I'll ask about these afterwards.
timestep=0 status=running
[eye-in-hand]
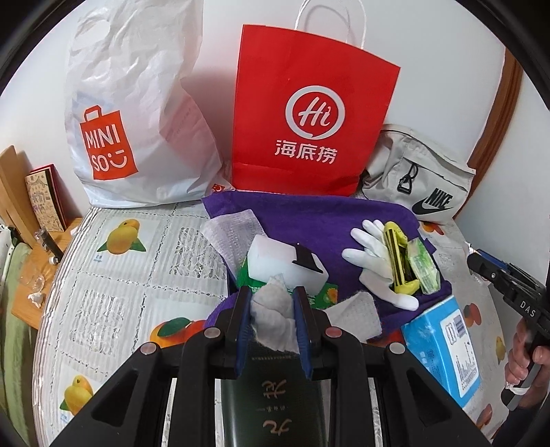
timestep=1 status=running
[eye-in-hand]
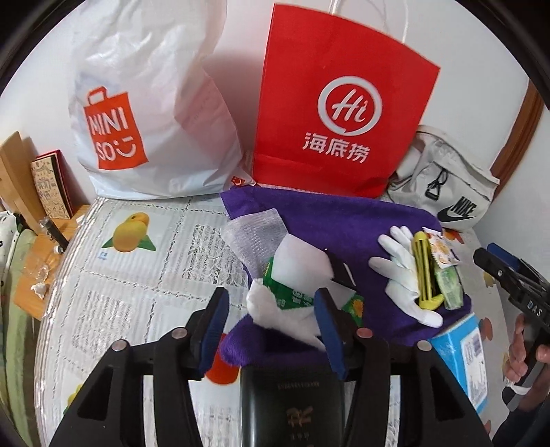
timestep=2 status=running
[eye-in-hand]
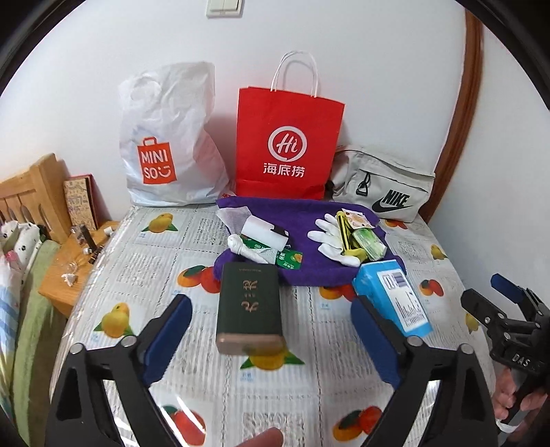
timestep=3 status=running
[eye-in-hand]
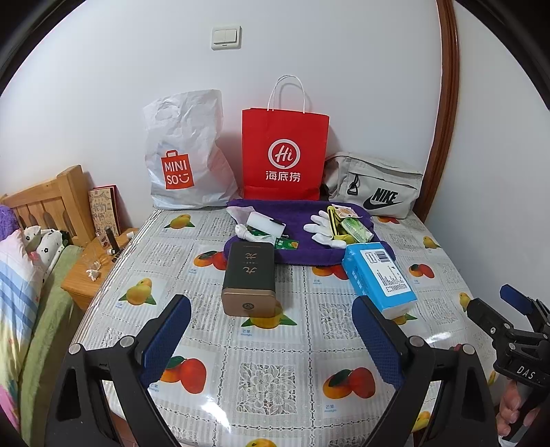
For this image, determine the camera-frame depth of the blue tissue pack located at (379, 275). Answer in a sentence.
The estimated depth of the blue tissue pack located at (379, 275) from the camera is 0.339 m.
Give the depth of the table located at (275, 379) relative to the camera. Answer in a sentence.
Along the camera's viewing axis, the table located at (275, 379) is 0.249 m out.
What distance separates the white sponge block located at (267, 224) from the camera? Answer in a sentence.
Measured from the camera, the white sponge block located at (267, 224) is 0.449 m away.
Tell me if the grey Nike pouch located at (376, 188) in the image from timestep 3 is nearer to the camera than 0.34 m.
no
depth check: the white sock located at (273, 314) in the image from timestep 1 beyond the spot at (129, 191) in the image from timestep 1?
no
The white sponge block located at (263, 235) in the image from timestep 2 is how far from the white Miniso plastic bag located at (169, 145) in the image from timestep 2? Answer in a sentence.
The vector from the white Miniso plastic bag located at (169, 145) in the image from timestep 2 to the white sponge block located at (263, 235) in the image from timestep 2 has a length of 0.252 m.
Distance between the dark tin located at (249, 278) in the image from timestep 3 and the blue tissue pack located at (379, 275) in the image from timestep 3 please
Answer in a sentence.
The 3D distance between the dark tin located at (249, 278) in the image from timestep 3 and the blue tissue pack located at (379, 275) in the image from timestep 3 comes to 0.229 m.
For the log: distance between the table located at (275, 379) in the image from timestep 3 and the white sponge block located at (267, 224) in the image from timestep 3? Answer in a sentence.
The table located at (275, 379) in the image from timestep 3 and the white sponge block located at (267, 224) in the image from timestep 3 sit about 0.303 m from each other.
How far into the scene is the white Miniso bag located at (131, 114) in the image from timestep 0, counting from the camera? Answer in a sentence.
The white Miniso bag located at (131, 114) in the image from timestep 0 appears at a camera distance of 0.159 m.
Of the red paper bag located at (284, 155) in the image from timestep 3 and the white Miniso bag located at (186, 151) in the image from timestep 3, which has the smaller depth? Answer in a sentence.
Of the red paper bag located at (284, 155) in the image from timestep 3 and the white Miniso bag located at (186, 151) in the image from timestep 3, nearest the camera position is the white Miniso bag.
